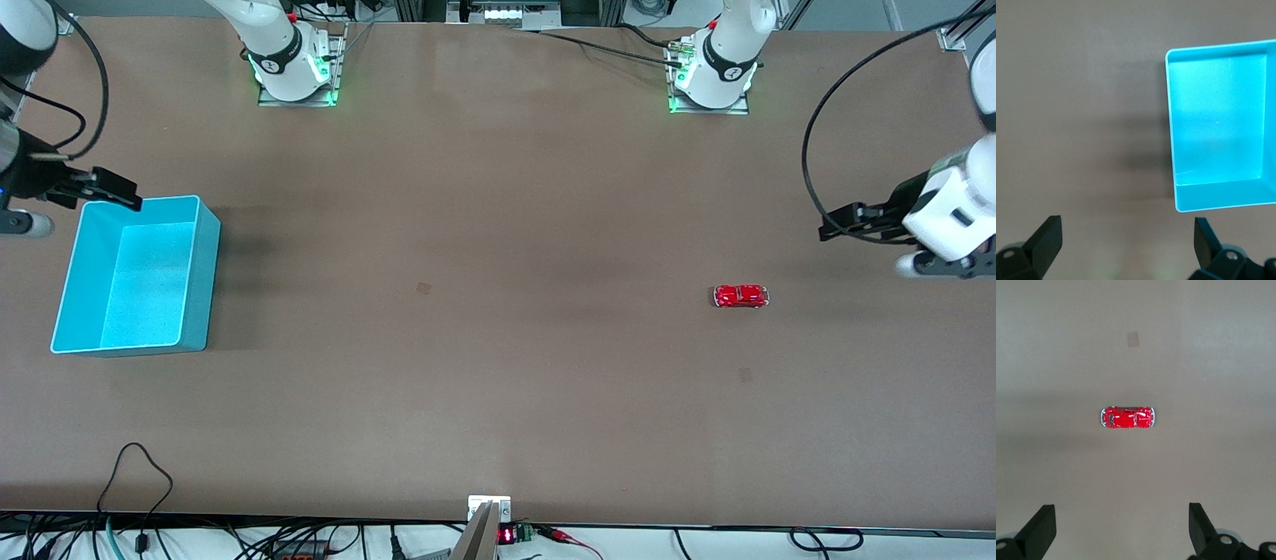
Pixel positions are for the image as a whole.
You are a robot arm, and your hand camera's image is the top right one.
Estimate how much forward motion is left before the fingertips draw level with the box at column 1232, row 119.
14.3 inches forward.
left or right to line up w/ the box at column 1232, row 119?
The answer is right.
